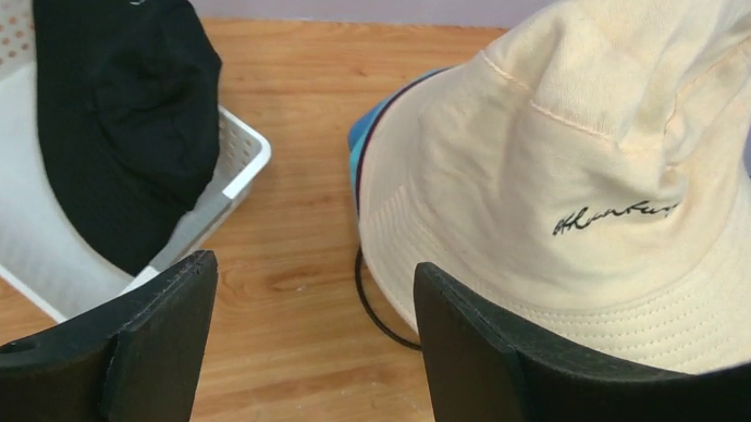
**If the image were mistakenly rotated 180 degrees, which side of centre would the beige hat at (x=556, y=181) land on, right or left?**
Left

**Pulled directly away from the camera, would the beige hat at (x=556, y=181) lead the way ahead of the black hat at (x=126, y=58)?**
No

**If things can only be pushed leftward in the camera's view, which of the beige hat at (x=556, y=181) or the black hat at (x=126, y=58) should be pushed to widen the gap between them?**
The black hat

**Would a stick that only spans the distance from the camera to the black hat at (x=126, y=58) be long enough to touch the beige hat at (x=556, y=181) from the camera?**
Yes

